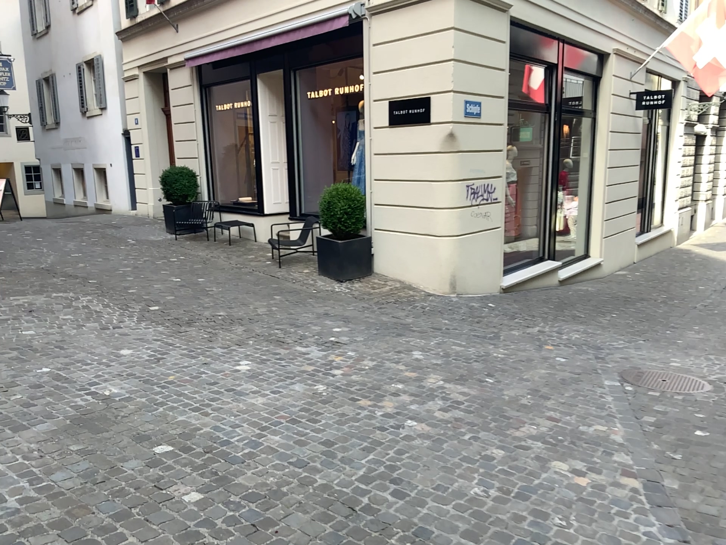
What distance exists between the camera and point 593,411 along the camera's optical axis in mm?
4316

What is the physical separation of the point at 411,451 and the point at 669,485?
1.36 metres

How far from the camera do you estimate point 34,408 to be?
3.71m

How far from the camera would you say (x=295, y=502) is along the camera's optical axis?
2.79 metres

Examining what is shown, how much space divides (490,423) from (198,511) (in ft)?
6.67

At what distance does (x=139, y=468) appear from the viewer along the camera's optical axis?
3.03 metres

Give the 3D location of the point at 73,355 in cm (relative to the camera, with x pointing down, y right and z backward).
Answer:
(66, -227, -486)

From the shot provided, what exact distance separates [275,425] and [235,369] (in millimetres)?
1187

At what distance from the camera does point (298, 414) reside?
12.7ft

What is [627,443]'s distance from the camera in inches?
148

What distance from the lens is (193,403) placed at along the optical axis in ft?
13.1

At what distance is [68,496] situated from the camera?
2.71 m

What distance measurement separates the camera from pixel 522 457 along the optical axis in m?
3.45

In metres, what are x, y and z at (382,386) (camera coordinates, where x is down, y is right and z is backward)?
(0.85, 0.20, -4.55)

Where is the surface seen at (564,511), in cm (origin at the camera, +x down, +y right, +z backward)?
(112, 98, -287)
